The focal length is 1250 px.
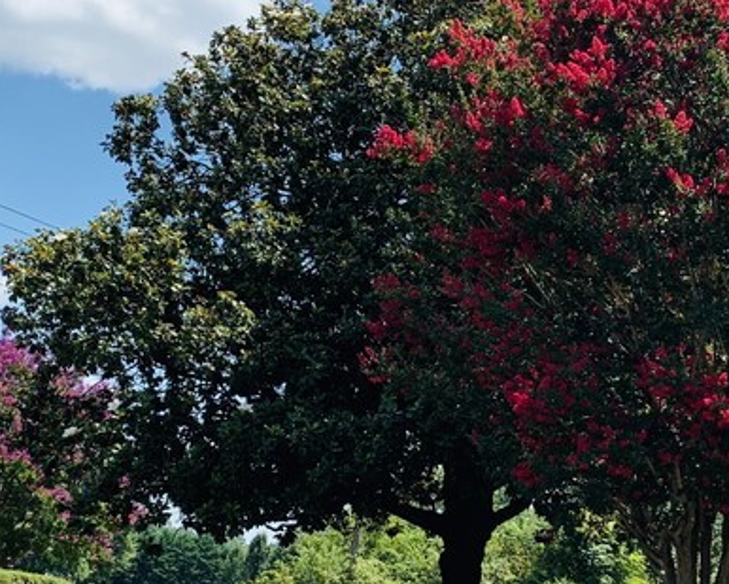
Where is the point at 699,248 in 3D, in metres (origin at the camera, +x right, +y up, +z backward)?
(3.77, 0.49, -13.89)

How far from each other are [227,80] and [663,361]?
1210 cm

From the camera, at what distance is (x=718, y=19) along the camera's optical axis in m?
14.4

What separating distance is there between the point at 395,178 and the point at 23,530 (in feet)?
66.5

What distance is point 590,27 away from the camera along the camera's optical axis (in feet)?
49.6

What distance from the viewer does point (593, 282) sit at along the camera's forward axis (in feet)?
50.5

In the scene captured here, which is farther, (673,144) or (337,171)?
(337,171)

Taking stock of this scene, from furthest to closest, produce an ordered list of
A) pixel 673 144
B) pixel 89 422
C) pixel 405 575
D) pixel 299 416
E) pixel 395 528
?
pixel 405 575 > pixel 395 528 > pixel 89 422 > pixel 299 416 > pixel 673 144

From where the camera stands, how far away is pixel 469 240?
15678mm

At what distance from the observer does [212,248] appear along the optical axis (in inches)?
858

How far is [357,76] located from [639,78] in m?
8.95

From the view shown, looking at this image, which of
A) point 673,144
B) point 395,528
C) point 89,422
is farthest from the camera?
point 395,528

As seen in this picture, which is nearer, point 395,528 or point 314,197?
point 314,197

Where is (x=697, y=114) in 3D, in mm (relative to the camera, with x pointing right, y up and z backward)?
(3874, 2063, -14312)

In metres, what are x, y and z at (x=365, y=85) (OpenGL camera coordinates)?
(0.02, 3.69, -22.40)

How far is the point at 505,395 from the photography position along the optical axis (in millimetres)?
15258

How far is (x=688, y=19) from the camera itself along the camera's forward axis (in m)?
14.6

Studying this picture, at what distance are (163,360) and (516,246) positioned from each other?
8.09 m

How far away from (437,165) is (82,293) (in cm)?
762

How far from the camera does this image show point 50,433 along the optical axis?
24.1m

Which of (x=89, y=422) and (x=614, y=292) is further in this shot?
(x=89, y=422)

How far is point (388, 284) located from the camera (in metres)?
17.3

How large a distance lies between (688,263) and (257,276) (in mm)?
9197
